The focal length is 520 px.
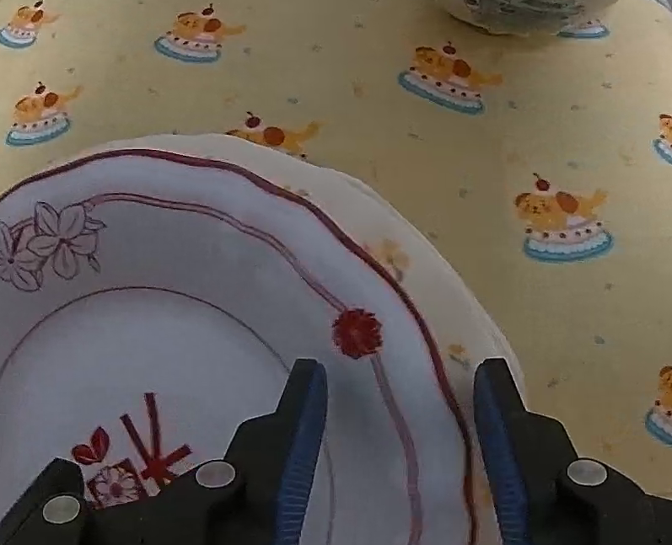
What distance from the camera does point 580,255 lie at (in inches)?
6.94

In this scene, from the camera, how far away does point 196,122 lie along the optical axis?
199 millimetres

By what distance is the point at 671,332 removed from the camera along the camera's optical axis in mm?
165

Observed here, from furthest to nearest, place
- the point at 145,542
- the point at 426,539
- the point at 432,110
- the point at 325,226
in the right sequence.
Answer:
the point at 432,110 > the point at 325,226 > the point at 426,539 > the point at 145,542

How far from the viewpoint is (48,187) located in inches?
5.21

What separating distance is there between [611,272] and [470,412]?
0.101m

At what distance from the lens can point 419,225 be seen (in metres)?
0.182

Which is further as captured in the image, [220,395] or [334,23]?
[334,23]

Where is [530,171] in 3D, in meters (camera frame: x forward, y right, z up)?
(0.187, 0.075, 0.039)

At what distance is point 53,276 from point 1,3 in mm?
226

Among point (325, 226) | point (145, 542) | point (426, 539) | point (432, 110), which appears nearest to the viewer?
point (145, 542)

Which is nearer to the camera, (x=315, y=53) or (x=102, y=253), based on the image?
(x=102, y=253)

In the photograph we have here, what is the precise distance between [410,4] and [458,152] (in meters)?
0.084

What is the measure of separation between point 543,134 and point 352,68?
0.274 feet

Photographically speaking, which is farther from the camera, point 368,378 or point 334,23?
point 334,23

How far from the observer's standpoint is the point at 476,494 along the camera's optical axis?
0.106 m

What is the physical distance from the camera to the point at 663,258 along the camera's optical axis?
17.5cm

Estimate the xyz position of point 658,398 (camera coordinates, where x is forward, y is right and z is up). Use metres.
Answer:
(0.158, 0.115, -0.048)

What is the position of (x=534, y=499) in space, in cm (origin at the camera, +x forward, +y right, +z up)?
(7.3, 3.1, -3.7)

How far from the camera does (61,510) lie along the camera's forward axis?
0.235 feet

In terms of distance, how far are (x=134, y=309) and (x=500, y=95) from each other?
0.532ft

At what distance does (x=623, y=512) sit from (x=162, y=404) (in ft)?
0.394

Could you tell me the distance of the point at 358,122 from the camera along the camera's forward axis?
0.196 m
